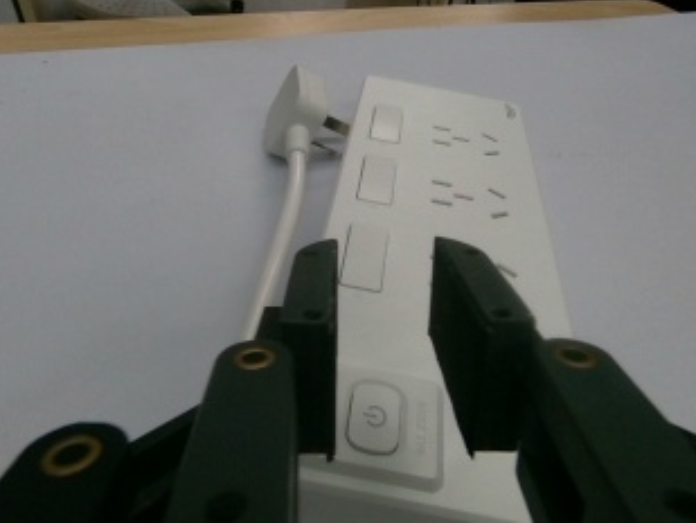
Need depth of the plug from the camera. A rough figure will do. 0.22 metres
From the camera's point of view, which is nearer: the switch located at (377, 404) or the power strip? the switch
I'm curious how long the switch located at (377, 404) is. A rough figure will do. 0.02 metres
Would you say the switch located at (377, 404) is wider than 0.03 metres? no
